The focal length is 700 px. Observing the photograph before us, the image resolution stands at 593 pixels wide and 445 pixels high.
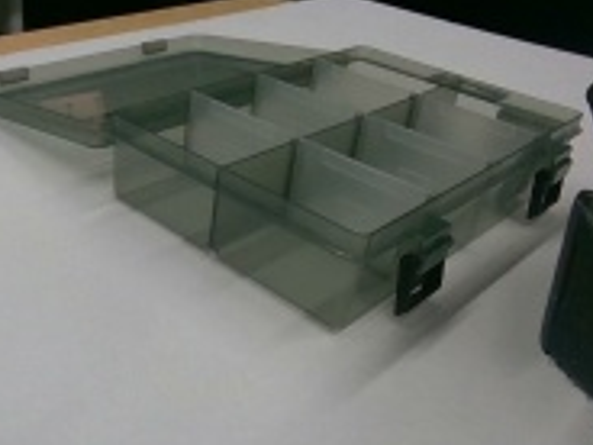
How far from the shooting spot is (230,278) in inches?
10.76

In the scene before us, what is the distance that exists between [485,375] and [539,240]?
0.363ft

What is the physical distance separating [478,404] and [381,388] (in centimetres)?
3.0

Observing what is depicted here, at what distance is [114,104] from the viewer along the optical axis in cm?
40.1

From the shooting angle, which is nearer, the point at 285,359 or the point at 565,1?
the point at 285,359

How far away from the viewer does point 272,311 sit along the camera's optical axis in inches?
10.26

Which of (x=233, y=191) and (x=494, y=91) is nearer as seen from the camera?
(x=233, y=191)

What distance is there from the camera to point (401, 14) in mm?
742

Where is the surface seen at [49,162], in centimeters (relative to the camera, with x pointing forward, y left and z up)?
(33.4, 12.3, 3.0)

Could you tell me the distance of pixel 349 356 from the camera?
246mm

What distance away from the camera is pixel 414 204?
27.6 centimetres

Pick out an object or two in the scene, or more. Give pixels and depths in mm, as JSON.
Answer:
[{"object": "box", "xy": [330, 159], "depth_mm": 292}]

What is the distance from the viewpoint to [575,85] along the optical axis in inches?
22.74

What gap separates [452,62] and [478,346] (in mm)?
379

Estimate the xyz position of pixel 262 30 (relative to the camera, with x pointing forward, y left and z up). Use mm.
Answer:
(621, 32, 167)

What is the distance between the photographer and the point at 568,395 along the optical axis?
9.79 inches

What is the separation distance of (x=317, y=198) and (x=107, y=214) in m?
0.091

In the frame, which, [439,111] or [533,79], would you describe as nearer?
[439,111]
